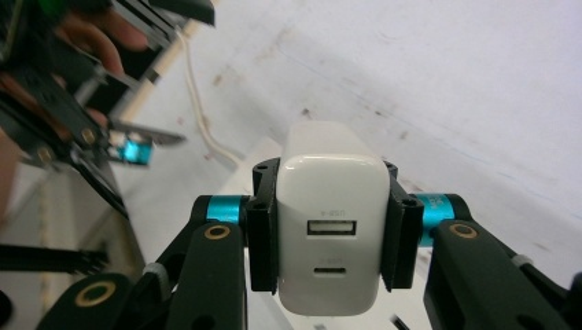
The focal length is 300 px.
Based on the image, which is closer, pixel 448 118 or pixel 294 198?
pixel 294 198

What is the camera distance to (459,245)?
6.5 centimetres

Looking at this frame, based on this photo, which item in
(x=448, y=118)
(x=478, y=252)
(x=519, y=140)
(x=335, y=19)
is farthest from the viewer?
(x=335, y=19)

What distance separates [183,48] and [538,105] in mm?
478

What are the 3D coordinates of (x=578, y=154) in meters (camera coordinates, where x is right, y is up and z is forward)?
(0.171, 0.006, 0.176)

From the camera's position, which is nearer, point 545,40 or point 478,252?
point 478,252

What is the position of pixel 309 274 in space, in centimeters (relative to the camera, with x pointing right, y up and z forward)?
(0.5, -3.1, 8.5)

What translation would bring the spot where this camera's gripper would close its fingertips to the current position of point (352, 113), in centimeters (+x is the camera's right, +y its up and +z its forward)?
(4.7, 5.3, 16.0)

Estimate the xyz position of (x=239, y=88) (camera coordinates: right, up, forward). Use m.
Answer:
(-0.064, 0.095, 0.373)

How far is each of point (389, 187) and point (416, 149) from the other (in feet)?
0.55

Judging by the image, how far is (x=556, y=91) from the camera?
7.59 inches

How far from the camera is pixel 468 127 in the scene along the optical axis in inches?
8.44

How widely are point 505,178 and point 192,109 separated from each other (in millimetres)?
363

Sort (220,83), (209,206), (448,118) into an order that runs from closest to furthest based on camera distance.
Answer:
1. (209,206)
2. (448,118)
3. (220,83)

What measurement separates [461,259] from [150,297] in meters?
0.06

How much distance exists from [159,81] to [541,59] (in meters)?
0.49

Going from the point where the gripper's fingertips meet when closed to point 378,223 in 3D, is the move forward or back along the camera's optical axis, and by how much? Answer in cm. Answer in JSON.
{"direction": "back", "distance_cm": 3.2}

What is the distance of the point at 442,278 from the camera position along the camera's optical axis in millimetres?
67

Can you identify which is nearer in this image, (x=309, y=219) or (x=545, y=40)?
(x=309, y=219)

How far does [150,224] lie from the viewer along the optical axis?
379mm

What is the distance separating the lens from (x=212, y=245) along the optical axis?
0.215ft

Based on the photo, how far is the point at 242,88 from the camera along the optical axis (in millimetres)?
371

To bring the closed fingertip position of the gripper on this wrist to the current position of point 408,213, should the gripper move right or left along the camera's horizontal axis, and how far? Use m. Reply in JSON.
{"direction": "right", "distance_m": 0.021}

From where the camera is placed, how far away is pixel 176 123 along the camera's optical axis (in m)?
0.42

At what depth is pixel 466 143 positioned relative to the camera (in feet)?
0.69

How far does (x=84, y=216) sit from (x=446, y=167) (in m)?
2.24

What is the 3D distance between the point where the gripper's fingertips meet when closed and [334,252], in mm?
35
